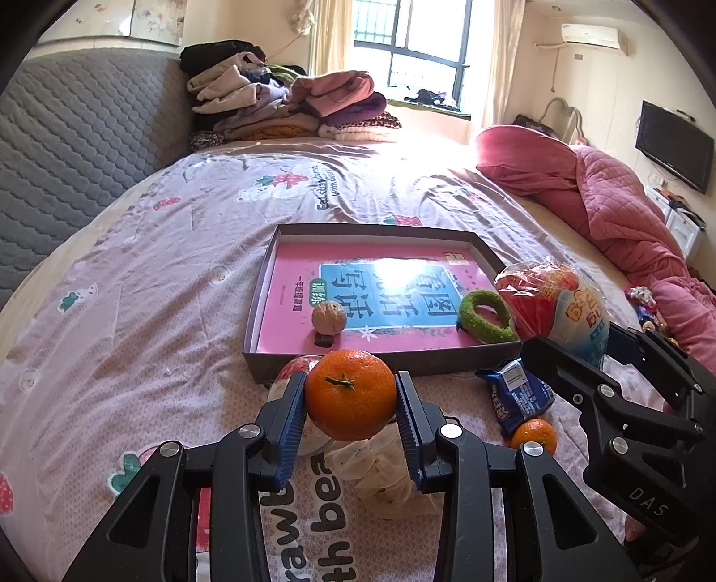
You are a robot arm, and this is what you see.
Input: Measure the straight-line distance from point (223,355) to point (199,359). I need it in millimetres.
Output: 25 millimetres
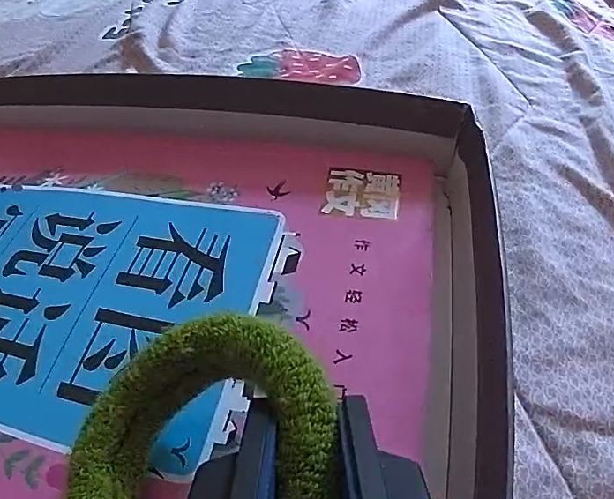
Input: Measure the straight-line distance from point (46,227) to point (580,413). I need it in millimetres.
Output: 212 millimetres
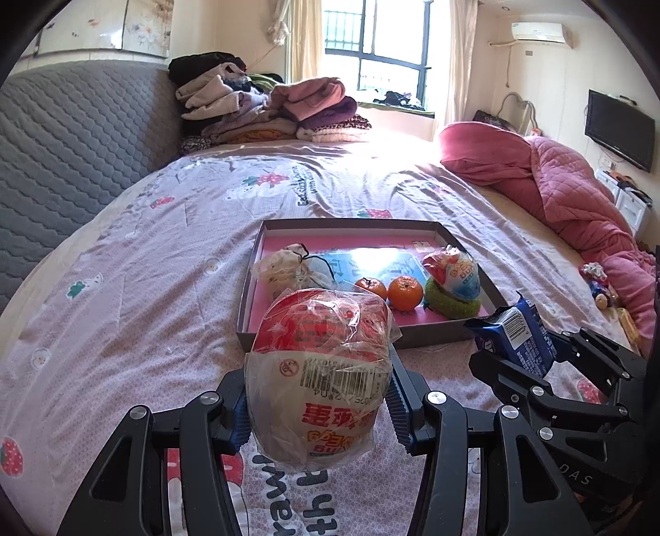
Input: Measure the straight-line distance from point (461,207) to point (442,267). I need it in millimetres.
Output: 378 millimetres
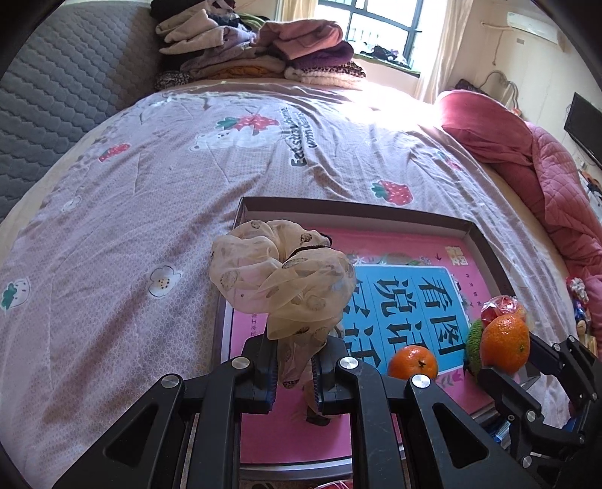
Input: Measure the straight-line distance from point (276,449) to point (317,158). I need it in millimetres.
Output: 353 millimetres
